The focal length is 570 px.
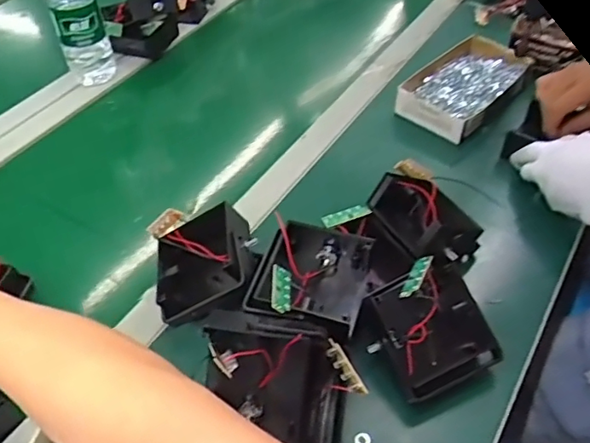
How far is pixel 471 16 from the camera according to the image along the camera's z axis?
0.88m

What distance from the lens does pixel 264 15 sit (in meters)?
1.08

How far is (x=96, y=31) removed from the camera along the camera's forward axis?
0.77 metres

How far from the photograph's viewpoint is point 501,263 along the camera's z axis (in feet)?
2.11

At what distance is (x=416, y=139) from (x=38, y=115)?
0.51 m

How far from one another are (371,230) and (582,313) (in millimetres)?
409

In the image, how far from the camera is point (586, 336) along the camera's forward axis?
0.72 meters

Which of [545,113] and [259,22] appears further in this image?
[259,22]

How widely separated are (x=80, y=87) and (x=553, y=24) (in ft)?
2.27

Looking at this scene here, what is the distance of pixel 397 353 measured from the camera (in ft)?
1.56

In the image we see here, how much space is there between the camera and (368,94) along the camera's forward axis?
2.431 feet

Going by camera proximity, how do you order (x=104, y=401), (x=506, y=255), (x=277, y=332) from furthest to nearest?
(x=506, y=255)
(x=277, y=332)
(x=104, y=401)

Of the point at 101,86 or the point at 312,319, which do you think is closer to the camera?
the point at 312,319

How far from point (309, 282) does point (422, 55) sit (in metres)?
0.43

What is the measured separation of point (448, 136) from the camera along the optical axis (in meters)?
0.69

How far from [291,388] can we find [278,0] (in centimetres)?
82.3

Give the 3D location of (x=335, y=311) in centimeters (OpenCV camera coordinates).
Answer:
(3.4, 7.6, 48.1)

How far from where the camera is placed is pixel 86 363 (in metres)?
0.33

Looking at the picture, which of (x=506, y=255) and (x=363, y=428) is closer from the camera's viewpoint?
(x=363, y=428)

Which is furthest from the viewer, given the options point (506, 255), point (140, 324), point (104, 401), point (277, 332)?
point (506, 255)

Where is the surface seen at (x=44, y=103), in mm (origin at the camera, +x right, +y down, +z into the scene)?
(-345, -163, 786)

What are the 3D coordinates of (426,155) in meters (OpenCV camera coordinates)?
(0.160, -0.080, 0.694)

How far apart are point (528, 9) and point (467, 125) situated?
0.476 feet
